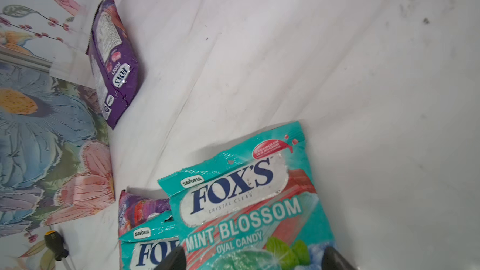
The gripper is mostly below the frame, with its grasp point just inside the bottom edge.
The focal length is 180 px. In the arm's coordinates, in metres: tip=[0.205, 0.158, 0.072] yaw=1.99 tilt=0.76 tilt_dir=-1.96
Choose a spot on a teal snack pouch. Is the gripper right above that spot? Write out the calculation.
Teal snack pouch: at (254, 233)
Spot straight below the gripper: (270, 240)
Offset right in the picture ≈ -0.012 m
Offset up in the picture ≈ 0.003 m
Picture right, in the arm's axes = (cos(yaw), sin(yaw)) = (cos(1.99), sin(1.99)) = (-0.407, 0.913)
Picture up, in the arm's axes = (-sin(yaw), cos(yaw)) = (-0.913, -0.407)
Move = offset right · picture right + offset up · picture up = -0.012 · (-0.407, 0.913) + 0.003 · (-0.913, -0.407) = (0.002, -0.012) m
Target = tip + move = (0.205, 0.158) + (0.002, -0.012) = (0.207, 0.146) m
Distance to move = √(0.002² + (-0.012)²) = 0.012 m
Lined up (within 0.02 m)? 0.012 < 0.02, so yes
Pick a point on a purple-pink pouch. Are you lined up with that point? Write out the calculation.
Purple-pink pouch: at (114, 62)
Spot straight below the gripper: (270, 240)
Offset right in the picture ≈ -0.264 m
Offset up in the picture ≈ 0.189 m
Picture right, in the arm's axes = (cos(yaw), sin(yaw)) = (cos(1.99), sin(1.99)) = (-0.407, 0.913)
Picture up, in the arm's axes = (-sin(yaw), cos(yaw)) = (-0.913, -0.407)
Move = offset right · picture right + offset up · picture up = -0.264 · (-0.407, 0.913) + 0.189 · (-0.913, -0.407) = (-0.065, -0.318) m
Target = tip + move = (0.205, 0.158) + (-0.065, -0.318) = (0.140, -0.160) m
Distance to move = √((-0.065)² + (-0.318)²) = 0.325 m
Lined up (within 0.02 m)? 0.325 ≥ 0.02, so no
